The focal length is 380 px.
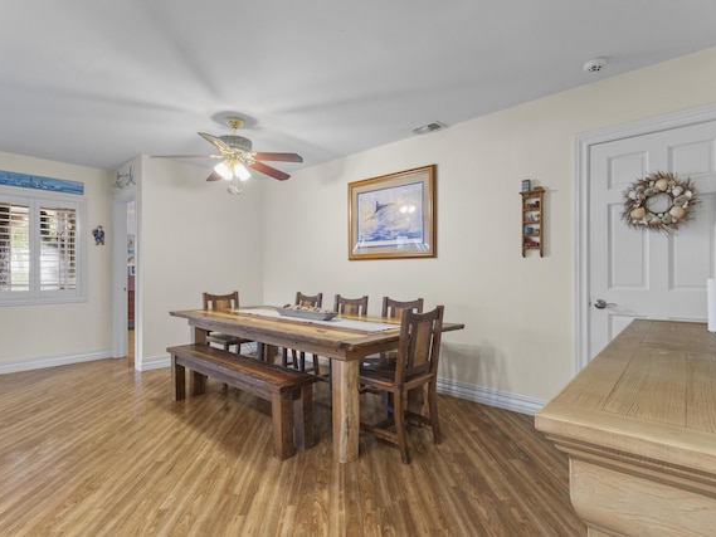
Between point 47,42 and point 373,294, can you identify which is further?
point 373,294

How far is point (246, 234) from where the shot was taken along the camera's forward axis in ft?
17.7

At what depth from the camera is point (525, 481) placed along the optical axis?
208 cm

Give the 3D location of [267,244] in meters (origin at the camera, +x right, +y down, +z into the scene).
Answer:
(-1.32, -0.35, 5.54)

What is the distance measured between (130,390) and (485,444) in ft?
10.6

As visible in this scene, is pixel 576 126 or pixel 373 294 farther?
pixel 373 294

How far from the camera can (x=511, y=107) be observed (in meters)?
3.14

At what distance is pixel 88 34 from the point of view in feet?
7.05

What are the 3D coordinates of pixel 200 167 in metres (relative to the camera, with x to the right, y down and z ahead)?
(-2.01, -1.29, 4.84)

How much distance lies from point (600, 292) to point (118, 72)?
12.0ft

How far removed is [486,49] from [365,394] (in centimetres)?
291

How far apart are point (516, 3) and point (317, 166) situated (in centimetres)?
314

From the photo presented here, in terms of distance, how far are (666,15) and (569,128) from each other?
88 cm

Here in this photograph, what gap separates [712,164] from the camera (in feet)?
7.64

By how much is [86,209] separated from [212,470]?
166 inches

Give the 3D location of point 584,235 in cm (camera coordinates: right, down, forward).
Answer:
(166, -24, 277)

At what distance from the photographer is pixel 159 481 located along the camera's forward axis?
2.09 m

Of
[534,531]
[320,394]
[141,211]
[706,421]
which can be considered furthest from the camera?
[141,211]

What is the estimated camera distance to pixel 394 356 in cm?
302

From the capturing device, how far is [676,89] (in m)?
2.44

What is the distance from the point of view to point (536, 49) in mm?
2340

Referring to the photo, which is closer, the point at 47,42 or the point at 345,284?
the point at 47,42

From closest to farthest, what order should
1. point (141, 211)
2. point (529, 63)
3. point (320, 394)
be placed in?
1. point (529, 63)
2. point (320, 394)
3. point (141, 211)
